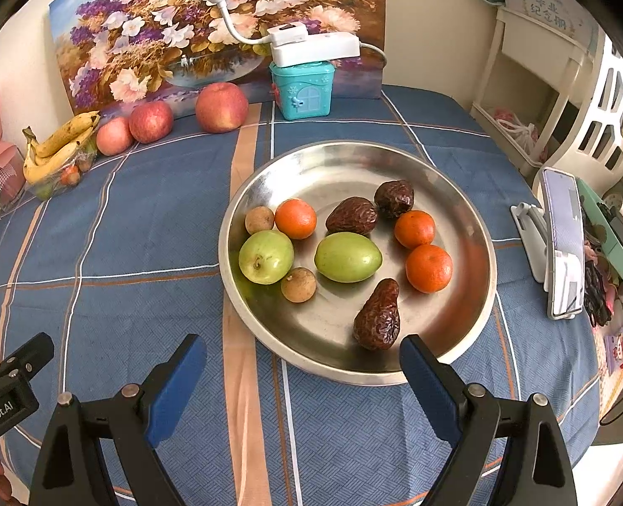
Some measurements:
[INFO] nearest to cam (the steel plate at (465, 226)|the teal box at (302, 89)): the steel plate
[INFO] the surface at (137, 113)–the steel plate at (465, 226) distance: 46.7 centimeters
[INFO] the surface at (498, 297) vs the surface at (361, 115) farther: the surface at (361, 115)
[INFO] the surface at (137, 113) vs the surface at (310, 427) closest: the surface at (310, 427)
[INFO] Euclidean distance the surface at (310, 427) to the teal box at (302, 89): 37.5 centimeters
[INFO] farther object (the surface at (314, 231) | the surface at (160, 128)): the surface at (160, 128)
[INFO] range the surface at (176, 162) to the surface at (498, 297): 40.0 centimeters
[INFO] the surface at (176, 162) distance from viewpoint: 28.7 centimeters
